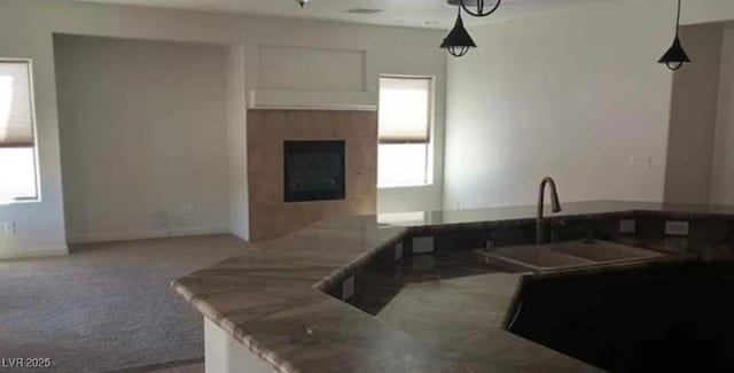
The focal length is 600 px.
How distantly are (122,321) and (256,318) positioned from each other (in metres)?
3.28

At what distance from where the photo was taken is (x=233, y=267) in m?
2.20

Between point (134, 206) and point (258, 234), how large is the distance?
1.63 meters

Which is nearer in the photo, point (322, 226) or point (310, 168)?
point (322, 226)

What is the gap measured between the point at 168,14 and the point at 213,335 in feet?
18.3

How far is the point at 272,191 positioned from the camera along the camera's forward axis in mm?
7266

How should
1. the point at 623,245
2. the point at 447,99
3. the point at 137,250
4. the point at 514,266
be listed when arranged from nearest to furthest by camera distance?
the point at 514,266 < the point at 623,245 < the point at 137,250 < the point at 447,99

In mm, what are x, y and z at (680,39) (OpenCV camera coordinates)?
(2856, -1336, 5457)

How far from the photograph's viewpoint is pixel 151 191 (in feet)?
24.8

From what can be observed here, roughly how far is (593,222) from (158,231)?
5.72m

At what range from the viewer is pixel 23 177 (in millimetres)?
6508

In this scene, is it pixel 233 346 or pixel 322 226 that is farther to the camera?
pixel 322 226

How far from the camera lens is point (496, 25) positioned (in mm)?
7457

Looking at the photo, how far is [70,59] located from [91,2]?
0.97 metres

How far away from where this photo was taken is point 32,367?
3.67 metres

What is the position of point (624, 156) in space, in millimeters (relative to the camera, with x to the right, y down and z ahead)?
(2554, -296, 5945)

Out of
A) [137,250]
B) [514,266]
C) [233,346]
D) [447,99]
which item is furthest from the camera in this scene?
[447,99]

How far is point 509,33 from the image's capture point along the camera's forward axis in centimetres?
724

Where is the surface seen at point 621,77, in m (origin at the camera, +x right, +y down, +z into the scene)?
(2.51, -1.07, 5.91)

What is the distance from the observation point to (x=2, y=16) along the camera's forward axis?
238 inches

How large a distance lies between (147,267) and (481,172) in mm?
4223

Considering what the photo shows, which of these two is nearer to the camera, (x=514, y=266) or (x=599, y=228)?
(x=514, y=266)

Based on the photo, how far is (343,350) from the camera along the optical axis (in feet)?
4.68
